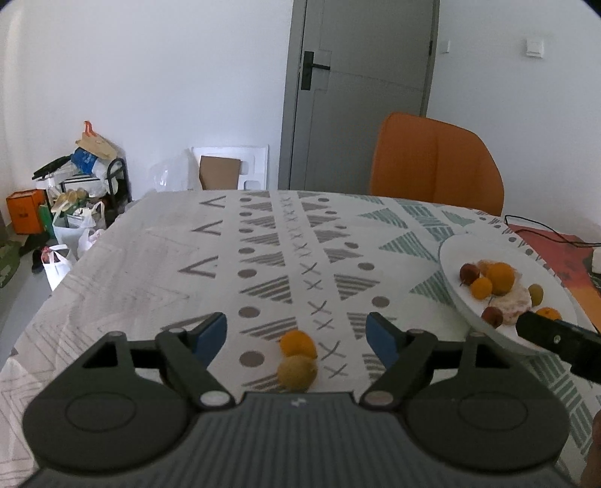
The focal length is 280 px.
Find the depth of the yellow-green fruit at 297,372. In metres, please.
0.176 m
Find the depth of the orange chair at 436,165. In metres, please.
0.737 m
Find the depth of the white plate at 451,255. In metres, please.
0.296 m
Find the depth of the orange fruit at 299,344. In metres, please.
0.197 m
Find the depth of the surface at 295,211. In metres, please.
0.413 m
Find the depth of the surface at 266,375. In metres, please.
0.190 m
